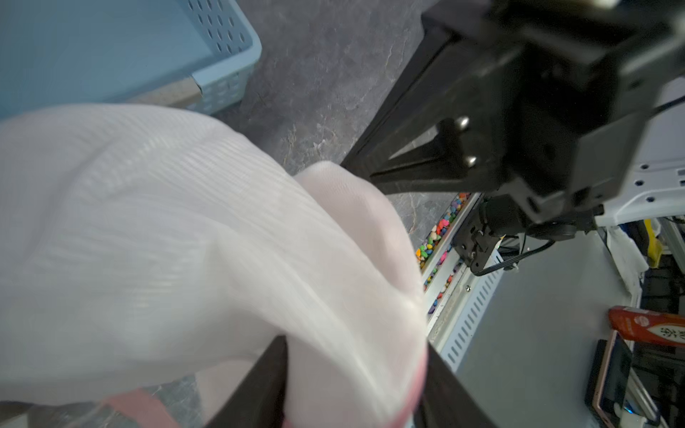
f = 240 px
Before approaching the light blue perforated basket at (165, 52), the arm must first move 7.3 inches to the left and 4.4 inches up.
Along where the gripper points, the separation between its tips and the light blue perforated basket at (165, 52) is 8.9 inches.
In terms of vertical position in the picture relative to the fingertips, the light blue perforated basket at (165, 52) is further up.
